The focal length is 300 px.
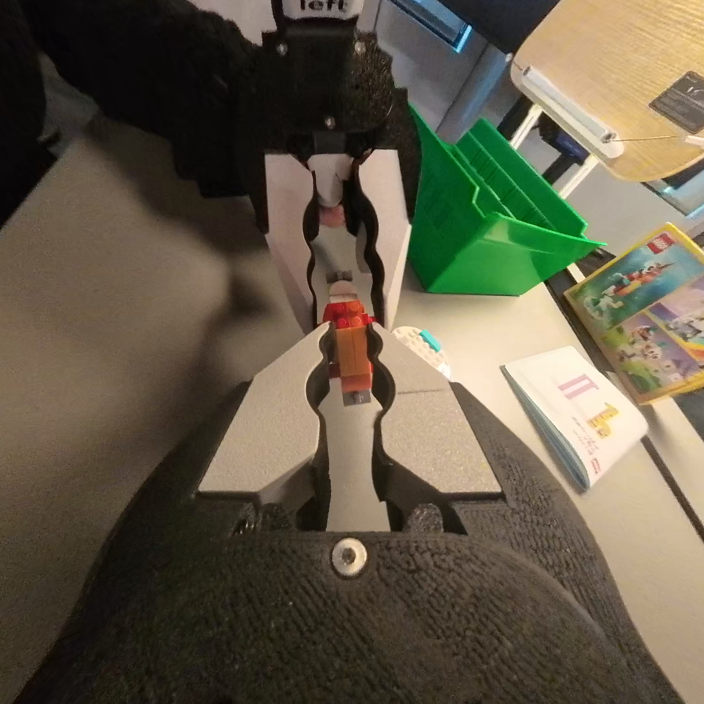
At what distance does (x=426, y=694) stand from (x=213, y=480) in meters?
0.05

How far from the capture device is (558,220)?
1.219 ft

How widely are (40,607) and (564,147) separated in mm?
1834

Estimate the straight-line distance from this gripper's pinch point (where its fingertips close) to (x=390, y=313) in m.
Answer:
0.03

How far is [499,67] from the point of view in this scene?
1.97m

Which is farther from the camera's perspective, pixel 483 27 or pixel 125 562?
pixel 483 27

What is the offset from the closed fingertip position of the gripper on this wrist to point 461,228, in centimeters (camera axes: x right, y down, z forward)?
(9.8, -9.6, 10.9)

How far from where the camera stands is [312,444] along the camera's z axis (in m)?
0.07

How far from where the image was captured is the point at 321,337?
0.395ft

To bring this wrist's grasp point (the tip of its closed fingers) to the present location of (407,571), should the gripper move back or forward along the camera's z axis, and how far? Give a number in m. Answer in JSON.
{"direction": "back", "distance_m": 0.105}

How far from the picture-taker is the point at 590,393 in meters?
0.33

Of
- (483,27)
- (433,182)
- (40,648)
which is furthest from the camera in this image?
(483,27)

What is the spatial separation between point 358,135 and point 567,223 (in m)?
0.34

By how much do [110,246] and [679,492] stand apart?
569mm

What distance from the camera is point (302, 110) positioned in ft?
0.50

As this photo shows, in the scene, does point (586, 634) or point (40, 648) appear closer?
point (586, 634)

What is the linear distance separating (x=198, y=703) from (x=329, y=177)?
0.687ft

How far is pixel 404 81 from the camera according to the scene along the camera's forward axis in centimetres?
226.0

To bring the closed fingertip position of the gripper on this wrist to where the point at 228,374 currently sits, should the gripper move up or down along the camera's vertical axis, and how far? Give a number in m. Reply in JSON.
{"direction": "down", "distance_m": 0.027}

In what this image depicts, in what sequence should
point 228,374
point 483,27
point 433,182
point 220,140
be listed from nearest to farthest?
point 228,374
point 220,140
point 433,182
point 483,27

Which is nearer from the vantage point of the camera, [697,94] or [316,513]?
[316,513]

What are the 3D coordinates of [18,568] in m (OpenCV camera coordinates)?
(-0.121, 0.079, 0.108)

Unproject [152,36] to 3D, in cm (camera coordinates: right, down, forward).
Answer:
(-14.1, -22.2, 20.8)

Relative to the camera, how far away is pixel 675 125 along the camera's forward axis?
0.33 m

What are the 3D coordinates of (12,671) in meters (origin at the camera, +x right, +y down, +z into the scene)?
(-0.110, 0.104, 0.096)

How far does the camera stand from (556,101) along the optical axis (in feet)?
1.33

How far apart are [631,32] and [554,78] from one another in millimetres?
82
